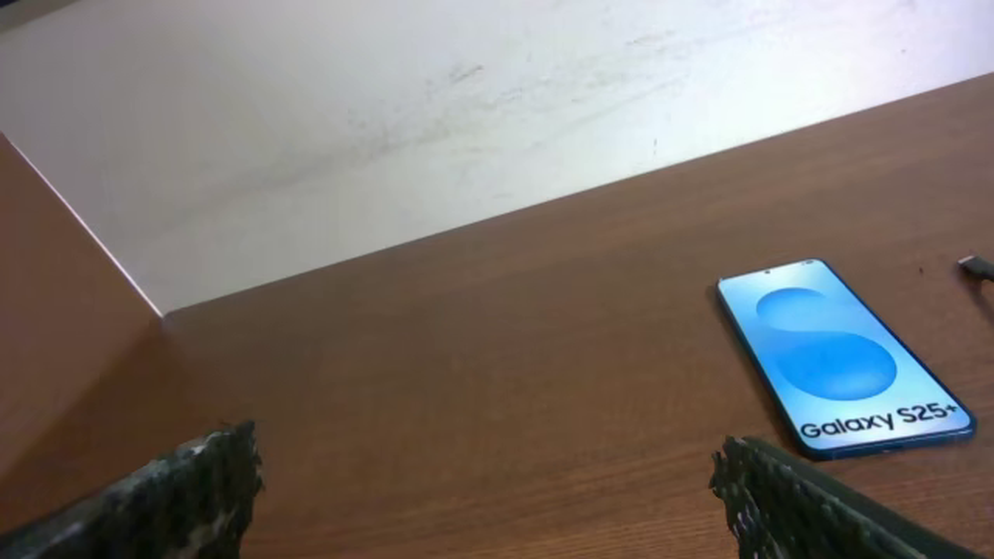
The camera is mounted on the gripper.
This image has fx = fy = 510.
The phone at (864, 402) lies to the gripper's right.
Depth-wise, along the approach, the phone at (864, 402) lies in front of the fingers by 13.3 centimeters.
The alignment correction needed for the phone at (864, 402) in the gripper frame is 18.9 centimeters to the right and 9.7 centimeters down.
